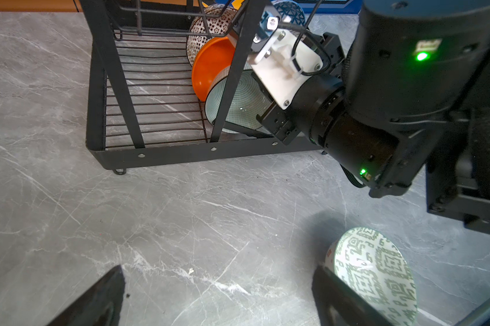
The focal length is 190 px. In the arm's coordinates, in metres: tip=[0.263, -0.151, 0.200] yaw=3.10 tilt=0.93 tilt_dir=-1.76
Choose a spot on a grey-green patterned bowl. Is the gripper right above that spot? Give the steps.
Grey-green patterned bowl: pixel (364, 259)
Where the gripper would land: (189, 271)
Offset right in the image ≈ 0.263 m
Offset up in the image ≈ 0.013 m
Image right, in the arm's axes = (cos(yaw), sin(yaw)) = (cos(3.10), sin(3.10)) = (-0.999, 0.042)
Image up, in the arm's axes = (-sin(yaw), cos(yaw)) = (-0.042, -0.999)
Move = offset right · image right + offset up · image up = 0.263 · (-0.999, 0.042) + 0.013 · (-0.042, -0.999) = (-0.263, -0.002) m
Target = tip + move = (0.263, -0.151) + (-0.263, -0.002) = (0.000, -0.153) m
Distance to move = √((-0.263)² + (-0.002)²) = 0.263 m
Lined up (within 0.02 m)? 0.263 ≥ 0.02, so no
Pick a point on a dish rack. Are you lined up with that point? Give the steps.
Dish rack: pixel (148, 126)
Where the gripper would land: (189, 271)
Offset right in the image ≈ -0.083 m
Offset up in the image ≈ 0.206 m
Image right, in the arm's axes = (cos(yaw), sin(yaw)) = (cos(3.10), sin(3.10)) = (-0.999, 0.042)
Image up, in the arm's axes = (-sin(yaw), cos(yaw)) = (-0.042, -0.999)
Move = offset right · image right + offset up · image up = -0.083 · (-0.999, 0.042) + 0.206 · (-0.042, -0.999) = (0.074, -0.209) m
Target = tip + move = (0.263, -0.151) + (0.074, -0.209) = (0.337, -0.360) m
Distance to move = √(0.074² + (-0.209)²) = 0.222 m
Lined up (within 0.02 m)? 0.222 ≥ 0.02, so no
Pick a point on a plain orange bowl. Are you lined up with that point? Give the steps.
Plain orange bowl: pixel (214, 57)
Where the gripper would land: (189, 271)
Offset right in the image ≈ 0.014 m
Offset up in the image ≈ 0.277 m
Image right, in the arm's axes = (cos(yaw), sin(yaw)) = (cos(3.10), sin(3.10)) = (-0.999, 0.042)
Image up, in the arm's axes = (-sin(yaw), cos(yaw)) = (-0.042, -0.999)
Move = offset right · image right + offset up · image up = 0.014 · (-0.999, 0.042) + 0.277 · (-0.042, -0.999) = (-0.026, -0.276) m
Target = tip + move = (0.263, -0.151) + (-0.026, -0.276) = (0.237, -0.427) m
Distance to move = √((-0.026)² + (-0.276)²) = 0.277 m
Lined up (within 0.02 m)? 0.277 ≥ 0.02, so no
